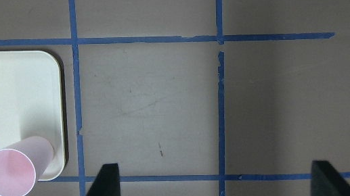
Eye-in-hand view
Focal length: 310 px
How far do the fingertips need to slide left or right to match up with the pink cup near (11, 174)? Roughly is fine. Tell me briefly. Roughly 28 cm left for the pink cup near (11, 174).
How far forward, along the gripper's axis, is the pink cup near (11, 174) from the tips of the jaws? Roughly is fine. Tell me briefly. 29 cm along the approach axis.
How much do I need to move up or down, in my own frame, to center the gripper on the pink cup near (11, 174)? Roughly is fine. Answer in a sentence. That's 15 cm down, gripper frame.
